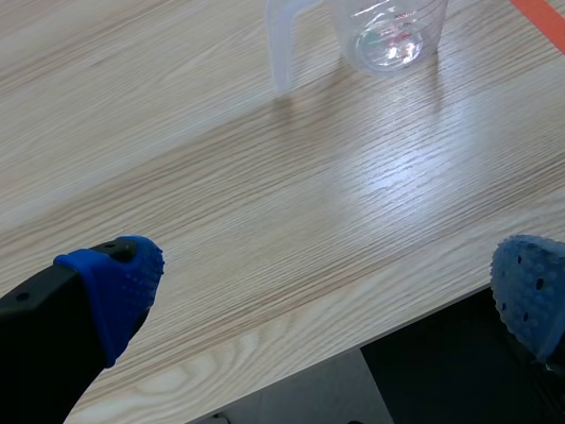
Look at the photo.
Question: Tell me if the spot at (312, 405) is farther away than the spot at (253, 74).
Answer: Yes

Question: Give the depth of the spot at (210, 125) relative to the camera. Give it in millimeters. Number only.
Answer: 346

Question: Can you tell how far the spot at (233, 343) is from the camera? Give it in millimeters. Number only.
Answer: 266

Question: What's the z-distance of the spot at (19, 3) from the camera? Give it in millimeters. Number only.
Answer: 488

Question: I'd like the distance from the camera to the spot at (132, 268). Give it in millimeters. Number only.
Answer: 95

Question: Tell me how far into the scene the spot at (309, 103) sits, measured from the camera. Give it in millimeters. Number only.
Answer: 332

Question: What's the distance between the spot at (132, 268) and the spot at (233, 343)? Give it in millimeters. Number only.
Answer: 186

